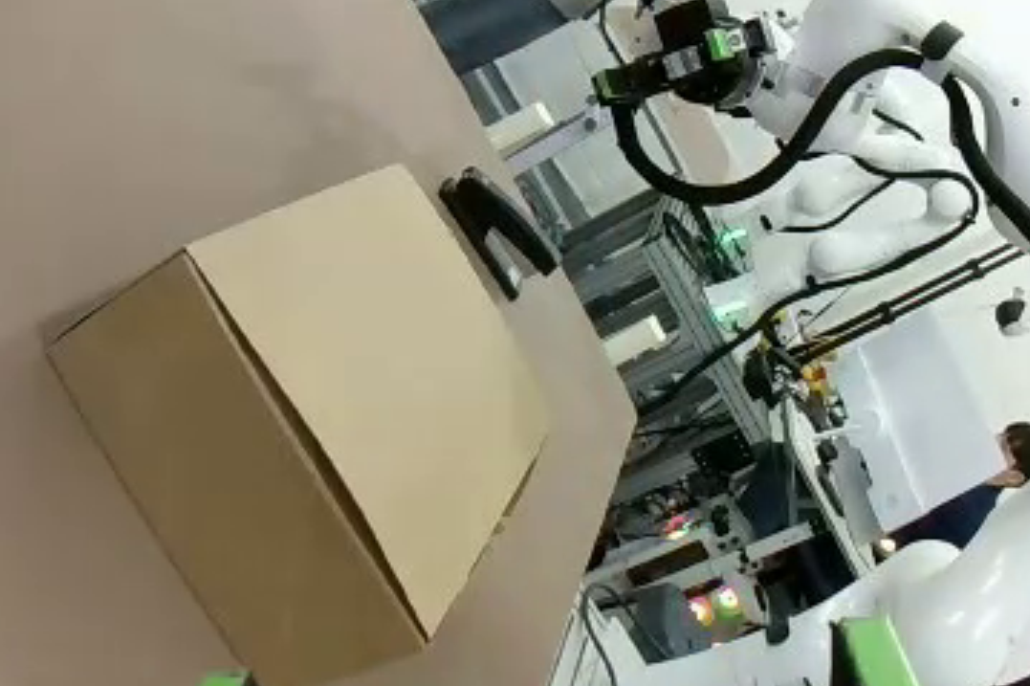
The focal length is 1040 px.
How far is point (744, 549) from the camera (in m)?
2.748
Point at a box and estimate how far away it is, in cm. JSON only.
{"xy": [308, 397], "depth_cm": 39.2}
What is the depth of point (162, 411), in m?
0.388
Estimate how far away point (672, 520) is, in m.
2.945
